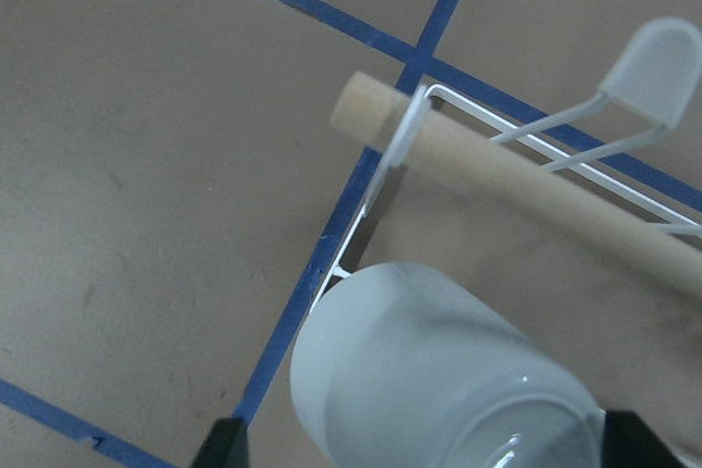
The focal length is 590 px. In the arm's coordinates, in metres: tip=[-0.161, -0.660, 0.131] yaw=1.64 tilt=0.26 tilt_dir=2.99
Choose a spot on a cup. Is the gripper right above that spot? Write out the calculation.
Cup: at (439, 406)
Going straight down, the gripper lands at: (421, 428)
Offset right in the picture ≈ 0.001 m
Offset up in the picture ≈ 0.010 m
Picture right, in the arm's axes = (cos(yaw), sin(yaw)) = (cos(1.64), sin(1.64)) = (-0.069, 0.998)
Picture up, in the arm's axes = (-sin(yaw), cos(yaw)) = (-0.998, -0.069)
Move = offset right × picture right + offset up × picture up = 0.001 × (-0.069, 0.998) + 0.010 × (-0.998, -0.069) = (-0.010, 0.000) m
New position = tip + move = (-0.161, -0.660) + (-0.010, 0.000) = (-0.171, -0.660) m
Distance to move = √((-0.010)² + 0.000²) = 0.010 m
Lined up (within 0.02 m)? 0.010 < 0.02, so yes
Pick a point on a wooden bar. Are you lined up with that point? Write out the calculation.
Wooden bar: at (565, 199)
Going straight down, the gripper lands at: (421, 428)
Offset right in the picture ≈ 0.025 m
Offset up in the picture ≈ 0.054 m
Picture right, in the arm's axes = (cos(yaw), sin(yaw)) = (cos(1.64), sin(1.64)) = (-0.069, 0.998)
Picture up, in the arm's axes = (-sin(yaw), cos(yaw)) = (-0.998, -0.069)
Move = offset right × picture right + offset up × picture up = 0.025 × (-0.069, 0.998) + 0.054 × (-0.998, -0.069) = (-0.056, 0.021) m
New position = tip + move = (-0.161, -0.660) + (-0.056, 0.021) = (-0.217, -0.639) m
Distance to move = √((-0.056)² + 0.021²) = 0.060 m
Lined up (within 0.02 m)? 0.060 ≥ 0.02, so no
